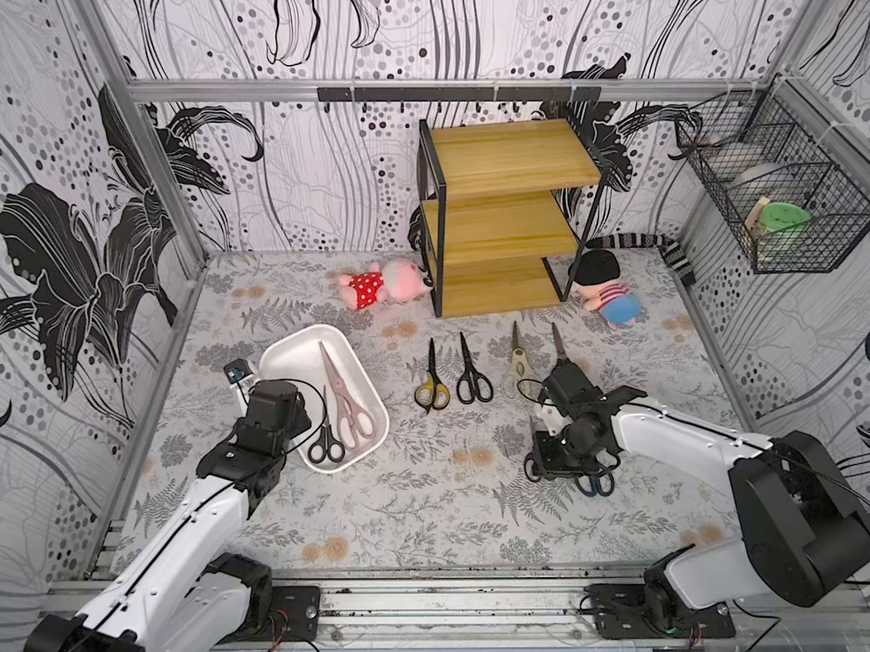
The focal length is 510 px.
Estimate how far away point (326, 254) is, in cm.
125.7
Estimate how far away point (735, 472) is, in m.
0.462
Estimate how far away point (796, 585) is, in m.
0.440
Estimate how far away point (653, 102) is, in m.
0.984
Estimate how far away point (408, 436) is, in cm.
93.7
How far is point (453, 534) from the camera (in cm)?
82.8
